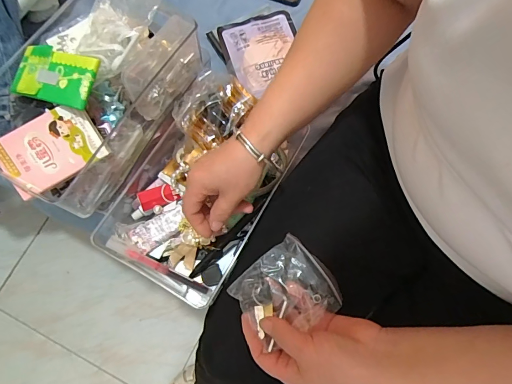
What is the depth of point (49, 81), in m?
0.345
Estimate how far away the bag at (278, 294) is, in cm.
34.4
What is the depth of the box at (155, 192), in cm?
43.3
